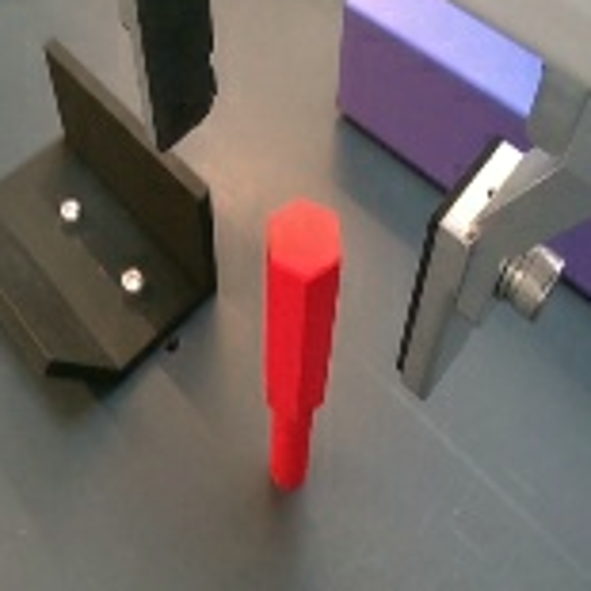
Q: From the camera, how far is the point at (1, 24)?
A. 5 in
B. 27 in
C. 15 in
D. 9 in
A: C
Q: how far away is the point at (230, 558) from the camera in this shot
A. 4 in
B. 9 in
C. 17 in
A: B
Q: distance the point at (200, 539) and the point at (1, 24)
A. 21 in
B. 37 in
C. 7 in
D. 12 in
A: D
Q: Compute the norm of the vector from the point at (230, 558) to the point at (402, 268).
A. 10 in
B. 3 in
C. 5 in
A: C
